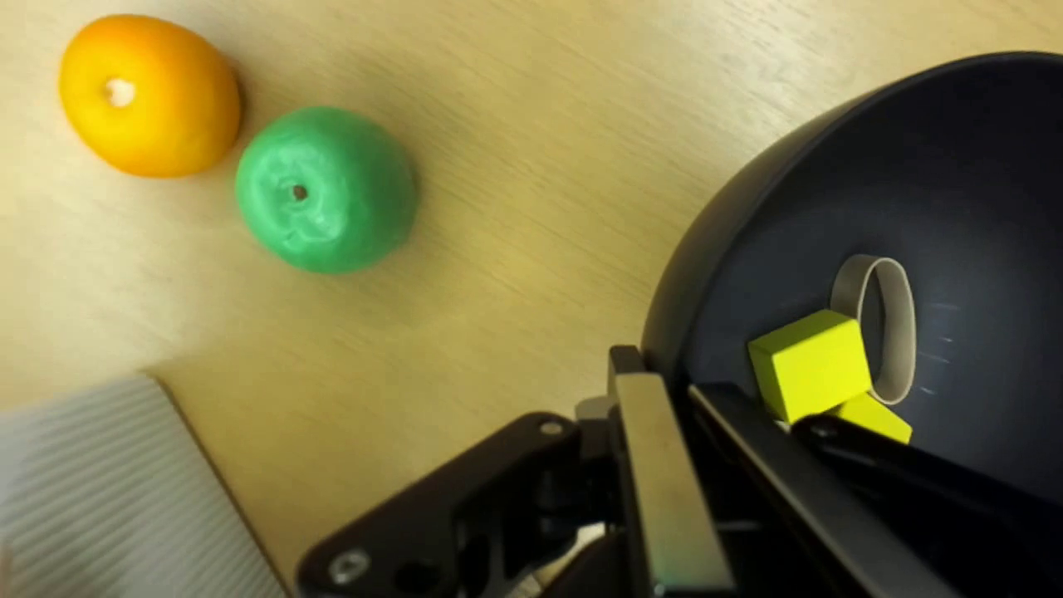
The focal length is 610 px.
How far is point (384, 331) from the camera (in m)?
0.35
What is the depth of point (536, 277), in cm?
33.5
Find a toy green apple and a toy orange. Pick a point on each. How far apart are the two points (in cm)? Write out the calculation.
Toy green apple: at (326, 193), depth ≈ 26.3 cm
Toy orange: at (149, 94), depth ≈ 27.6 cm
Offset across the image ≈ 9.7 cm
Depth offset = 27.6 − 26.3 = 1.3 cm
Total distance = √(offset across the image² + depth offset²) = √(9.7² + 1.3²) = 9.8 cm
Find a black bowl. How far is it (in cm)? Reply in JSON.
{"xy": [913, 179], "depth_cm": 18.5}
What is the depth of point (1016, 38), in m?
0.29
